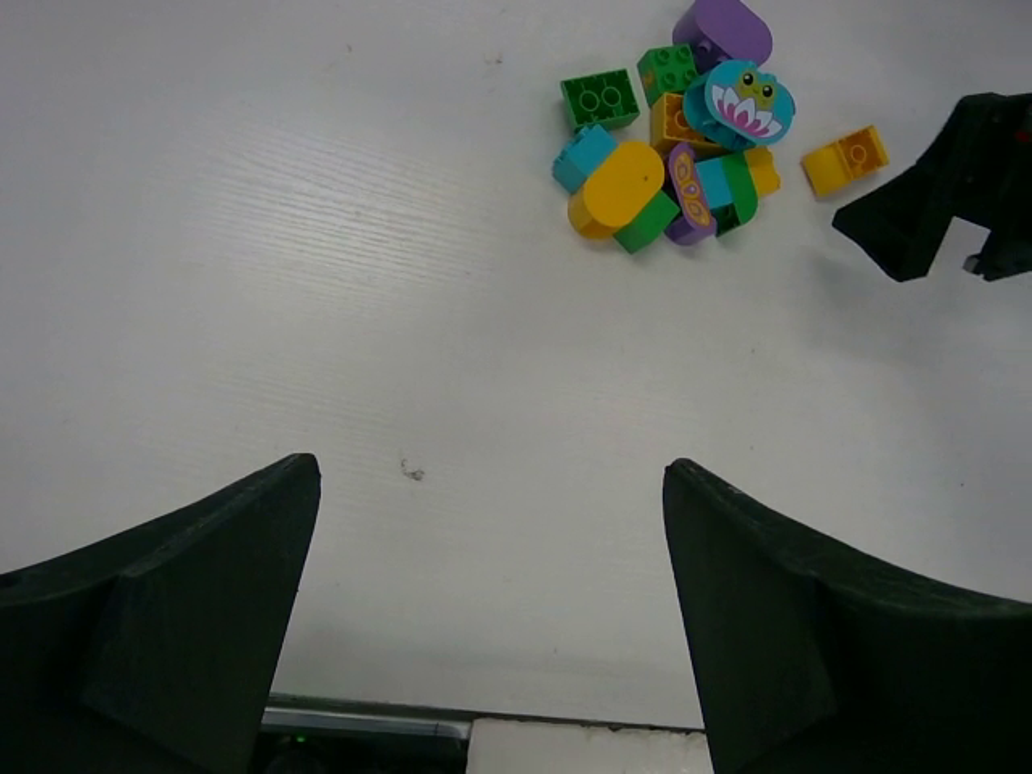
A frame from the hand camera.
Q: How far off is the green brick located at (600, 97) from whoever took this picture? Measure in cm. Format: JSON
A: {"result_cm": 40.4}
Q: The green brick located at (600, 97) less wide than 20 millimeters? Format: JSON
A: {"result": false}
